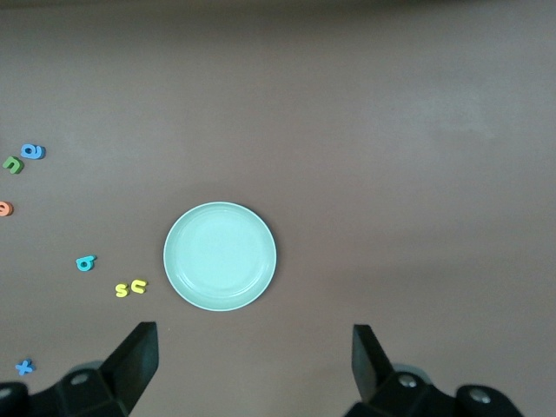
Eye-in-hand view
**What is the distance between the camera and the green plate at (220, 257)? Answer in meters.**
Maybe 0.617 m.

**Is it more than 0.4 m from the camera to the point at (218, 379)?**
yes

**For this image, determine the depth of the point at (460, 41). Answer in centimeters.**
Estimated at 60.0 cm.

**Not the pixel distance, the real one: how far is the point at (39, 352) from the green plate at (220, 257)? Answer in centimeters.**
About 38.4 cm apart.

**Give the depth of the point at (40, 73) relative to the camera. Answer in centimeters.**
Its depth is about 57.0 cm.

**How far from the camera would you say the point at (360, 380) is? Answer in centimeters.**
13.1 cm from the camera.

